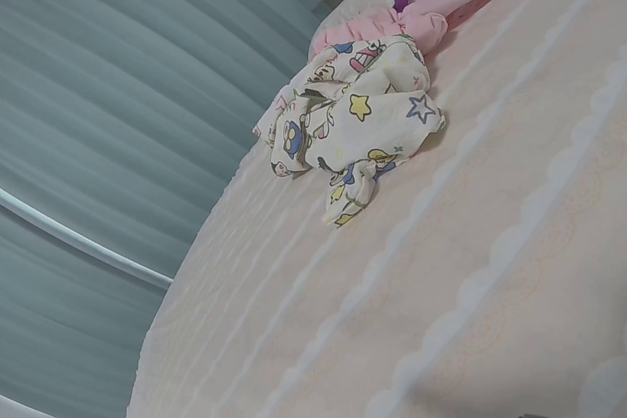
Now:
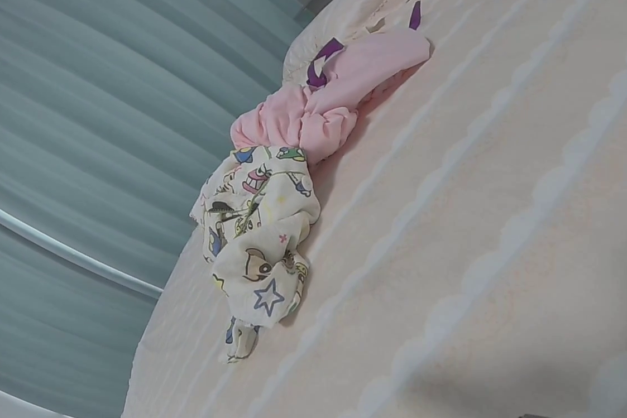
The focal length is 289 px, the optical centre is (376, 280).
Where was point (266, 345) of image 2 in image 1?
[399, 180]
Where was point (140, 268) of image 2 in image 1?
[150, 257]
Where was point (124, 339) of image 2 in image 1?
[130, 335]
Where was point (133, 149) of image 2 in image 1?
[149, 132]
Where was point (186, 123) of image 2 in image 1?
[205, 107]
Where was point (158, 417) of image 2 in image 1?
[191, 369]
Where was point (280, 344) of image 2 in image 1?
[425, 165]
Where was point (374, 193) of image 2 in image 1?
[498, 51]
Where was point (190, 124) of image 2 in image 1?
[209, 108]
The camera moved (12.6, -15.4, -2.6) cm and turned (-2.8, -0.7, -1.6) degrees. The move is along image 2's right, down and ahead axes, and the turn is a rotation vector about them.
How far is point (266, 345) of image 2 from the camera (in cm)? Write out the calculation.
Match in image 1: (399, 180)
Lens distortion: small
With the camera's turn undone = (399, 180) rotated by (2.8, 0.7, 1.6) degrees = (406, 165)
Disparity in y = 165 - 345 = -180 px
Pixels from centre = 165 - 280 = -115 px
Depth = (focal length · move down - pixels from centre · move ahead) / disparity = (289 · (-15.4) - (-115) · (-2.6)) / (-180) = (-4450.6 - 299) / (-180) = -4749.6 / (-180) = 26.4 cm
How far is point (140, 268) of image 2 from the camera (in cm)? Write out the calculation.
Match in image 1: (150, 257)
Lens distortion: too large to triangulate
Depth ≈ 135.9 cm
